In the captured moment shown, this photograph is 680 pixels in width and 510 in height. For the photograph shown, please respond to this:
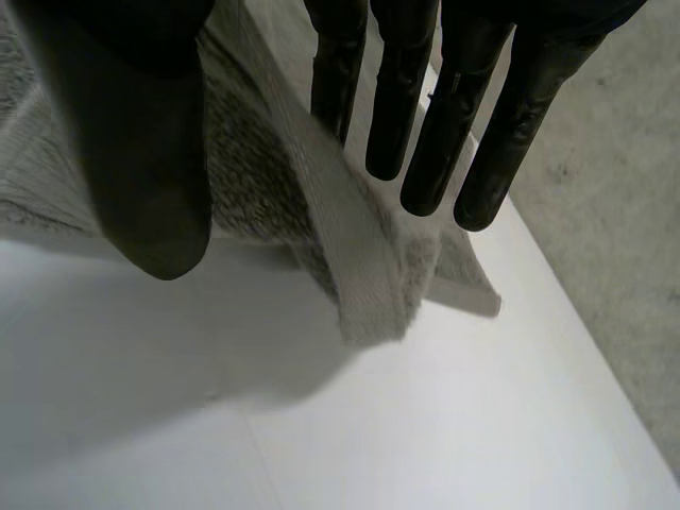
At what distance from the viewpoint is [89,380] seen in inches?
5.00

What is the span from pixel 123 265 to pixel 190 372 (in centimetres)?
4.5

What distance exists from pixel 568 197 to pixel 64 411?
0.607 meters

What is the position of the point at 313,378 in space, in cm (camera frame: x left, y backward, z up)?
(1.0, -18.6, -5.7)

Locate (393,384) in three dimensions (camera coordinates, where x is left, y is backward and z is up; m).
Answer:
(-0.030, -0.219, -0.070)

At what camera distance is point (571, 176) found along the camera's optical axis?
1.842ft

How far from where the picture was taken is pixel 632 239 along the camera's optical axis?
0.526 metres

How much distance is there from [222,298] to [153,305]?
0.029 meters

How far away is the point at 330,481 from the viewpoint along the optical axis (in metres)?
0.167

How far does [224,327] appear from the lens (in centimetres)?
16.6

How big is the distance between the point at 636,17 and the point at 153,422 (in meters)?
0.656

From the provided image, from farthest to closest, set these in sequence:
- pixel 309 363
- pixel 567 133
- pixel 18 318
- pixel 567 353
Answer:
pixel 567 133
pixel 567 353
pixel 309 363
pixel 18 318

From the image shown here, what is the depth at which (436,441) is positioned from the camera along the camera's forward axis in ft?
0.730

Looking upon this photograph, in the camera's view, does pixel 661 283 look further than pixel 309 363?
Yes

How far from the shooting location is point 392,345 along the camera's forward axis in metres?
0.233

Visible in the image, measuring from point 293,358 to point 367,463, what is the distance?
0.057m

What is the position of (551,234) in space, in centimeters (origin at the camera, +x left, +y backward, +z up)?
(-30.1, -58.2, 2.4)

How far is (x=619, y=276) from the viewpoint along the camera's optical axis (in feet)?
1.764

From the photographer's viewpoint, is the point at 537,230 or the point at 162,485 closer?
the point at 162,485

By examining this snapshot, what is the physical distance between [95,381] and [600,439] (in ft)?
1.458

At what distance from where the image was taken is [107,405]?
0.417ft

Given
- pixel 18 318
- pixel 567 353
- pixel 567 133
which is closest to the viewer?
pixel 18 318

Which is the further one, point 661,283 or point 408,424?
point 661,283
